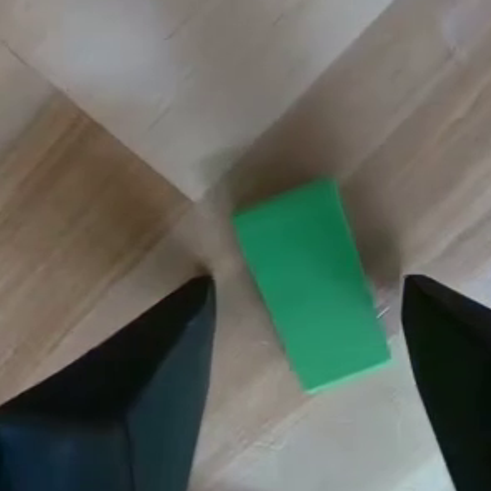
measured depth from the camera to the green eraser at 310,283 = 105 millimeters
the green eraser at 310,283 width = 20 millimeters
